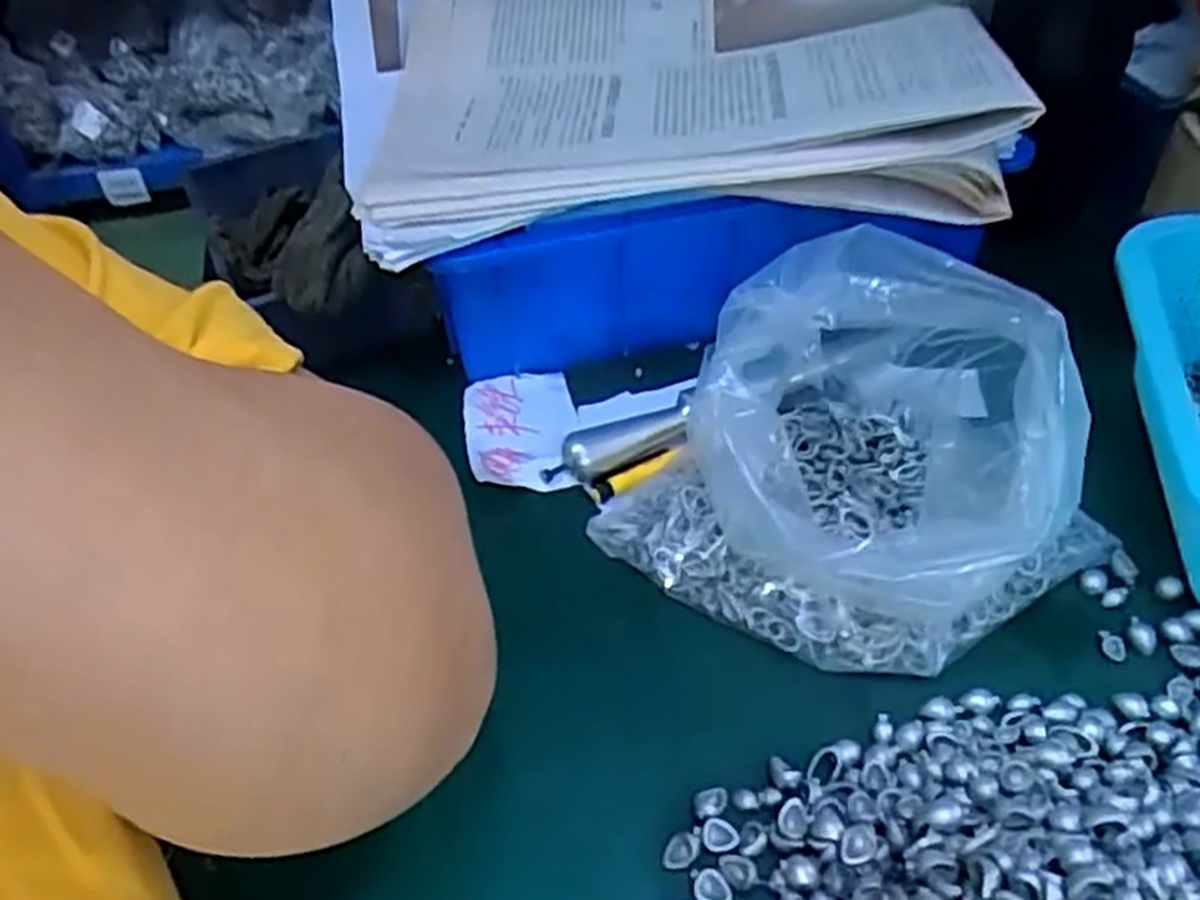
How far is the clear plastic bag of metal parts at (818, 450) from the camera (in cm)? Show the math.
Edges: (723, 305), (1114, 551)
Real span ≈ 17.7 cm
Span in pixels = √((1114 − 723)² + (551 − 305)²) = 462 px
Focal length ≈ 960 px
Depth = focal length × real span / span in pixels = 960 × 17.7 / 462 = 36.8 cm
